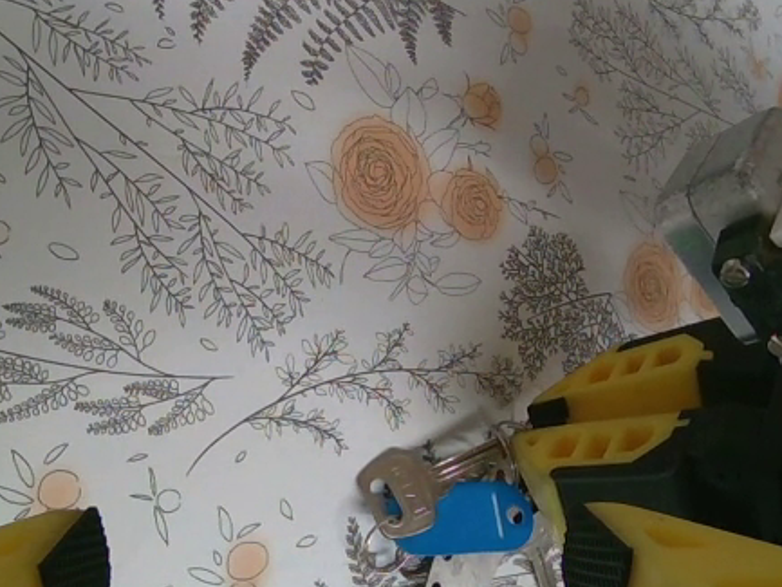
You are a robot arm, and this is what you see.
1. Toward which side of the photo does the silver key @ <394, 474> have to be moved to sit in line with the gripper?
left
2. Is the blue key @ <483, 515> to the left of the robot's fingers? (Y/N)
N
